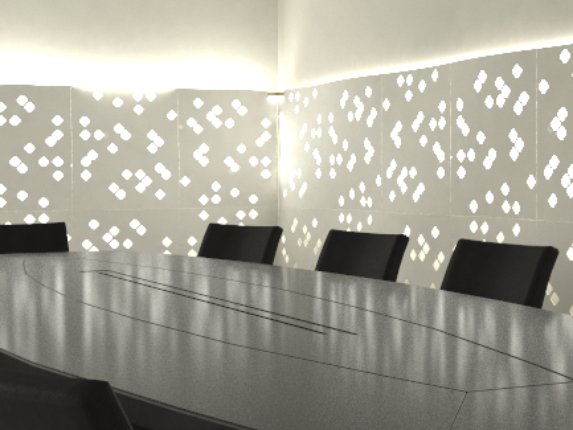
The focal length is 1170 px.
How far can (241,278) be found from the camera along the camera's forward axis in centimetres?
320

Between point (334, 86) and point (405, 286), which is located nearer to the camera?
point (405, 286)

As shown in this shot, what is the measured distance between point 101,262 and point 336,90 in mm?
2432

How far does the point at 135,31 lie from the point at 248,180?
1033mm

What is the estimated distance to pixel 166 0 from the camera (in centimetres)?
649

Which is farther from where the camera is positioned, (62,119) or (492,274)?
(62,119)

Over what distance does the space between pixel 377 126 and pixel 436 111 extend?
51 centimetres

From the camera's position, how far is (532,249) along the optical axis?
3010mm

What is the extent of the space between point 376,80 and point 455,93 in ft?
2.25

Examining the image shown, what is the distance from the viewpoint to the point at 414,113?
5308mm

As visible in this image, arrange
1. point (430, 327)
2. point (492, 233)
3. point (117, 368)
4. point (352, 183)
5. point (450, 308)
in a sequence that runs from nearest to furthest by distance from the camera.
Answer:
point (117, 368)
point (430, 327)
point (450, 308)
point (492, 233)
point (352, 183)

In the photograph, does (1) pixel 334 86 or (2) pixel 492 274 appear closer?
(2) pixel 492 274

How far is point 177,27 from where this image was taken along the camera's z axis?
21.4 ft

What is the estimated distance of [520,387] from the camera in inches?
61.6

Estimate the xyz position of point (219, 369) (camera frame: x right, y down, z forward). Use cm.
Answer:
(-10, 23, 171)

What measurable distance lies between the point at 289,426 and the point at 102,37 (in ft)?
17.3

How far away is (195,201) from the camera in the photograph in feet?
21.2

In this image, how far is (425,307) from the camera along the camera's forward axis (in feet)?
8.16

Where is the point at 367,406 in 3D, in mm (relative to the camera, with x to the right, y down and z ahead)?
(98, 234, 1433)

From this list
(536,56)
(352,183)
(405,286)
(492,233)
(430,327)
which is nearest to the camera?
(430,327)

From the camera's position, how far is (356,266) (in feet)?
12.2

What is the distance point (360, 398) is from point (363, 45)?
452 cm

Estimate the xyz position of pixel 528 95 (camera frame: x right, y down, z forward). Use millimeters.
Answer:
(928, -457, 4524)
